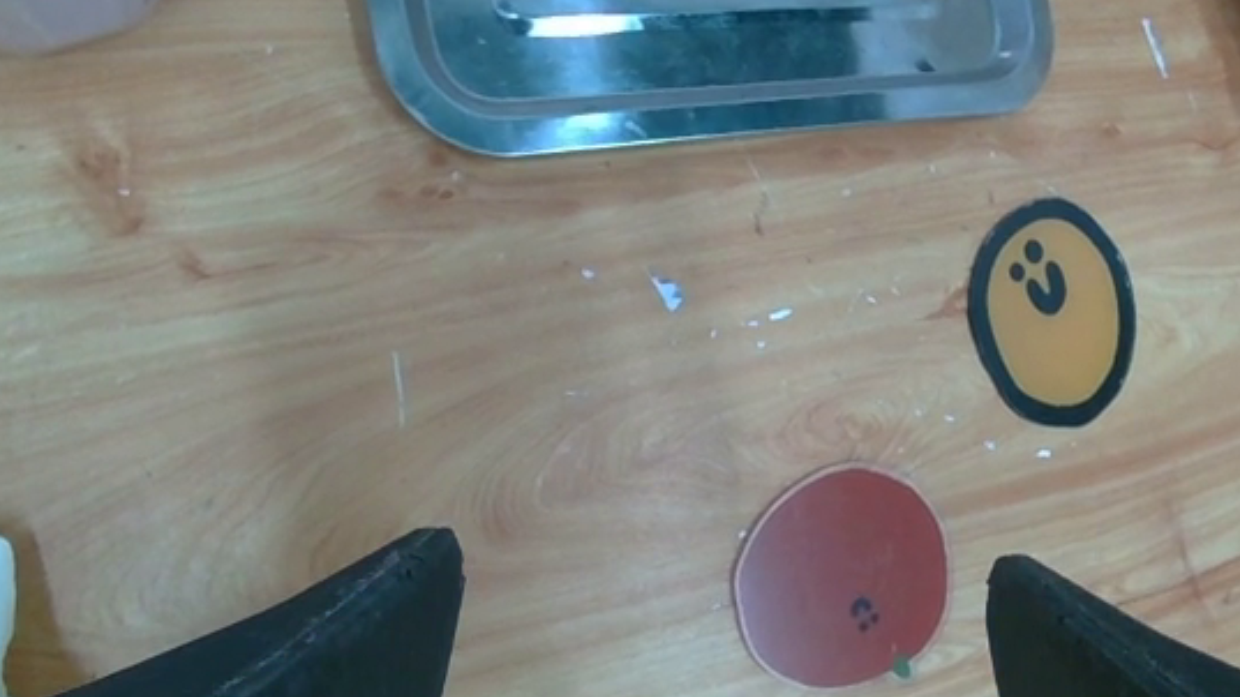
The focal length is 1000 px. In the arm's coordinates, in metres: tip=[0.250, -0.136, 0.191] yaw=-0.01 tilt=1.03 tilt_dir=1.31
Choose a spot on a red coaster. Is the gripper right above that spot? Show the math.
Red coaster: at (841, 564)
Where the gripper would land: (513, 551)
Error right in the picture ≈ 0.118 m
Error up in the picture ≈ -0.003 m
Picture right, in the arm's axes = (cos(yaw), sin(yaw)) = (cos(-0.01), sin(-0.01)) = (1.000, -0.010)
Picture up, in the arm's axes = (-sin(yaw), cos(yaw)) = (0.010, 1.000)
Move = error right * picture right + error up * picture up = 0.118 * (1.000, -0.010) + (-0.003) * (0.010, 1.000) = (0.118, -0.004) m
Target = tip + move = (0.250, -0.136) + (0.118, -0.004) = (0.368, -0.140) m
Length of the move = sqrt(0.118^2 + (-0.004)^2) = 0.118 m
Lined up (within 0.02 m)? 0.118 >= 0.02, so no
